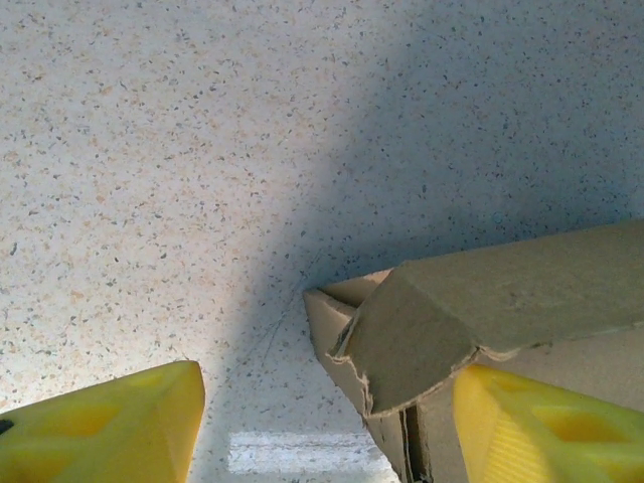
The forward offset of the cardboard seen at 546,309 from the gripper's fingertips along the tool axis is 0.9 inches.
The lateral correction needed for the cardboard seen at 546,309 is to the right.
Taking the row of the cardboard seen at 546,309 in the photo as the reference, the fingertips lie below it.
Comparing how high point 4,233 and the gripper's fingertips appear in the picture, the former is higher.
